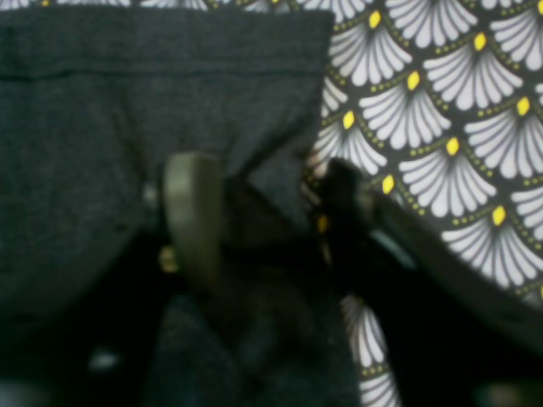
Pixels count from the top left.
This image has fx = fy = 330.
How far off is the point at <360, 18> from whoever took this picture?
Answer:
12.2 cm
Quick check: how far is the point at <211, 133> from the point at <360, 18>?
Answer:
7.1 cm
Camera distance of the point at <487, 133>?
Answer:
11.6 cm
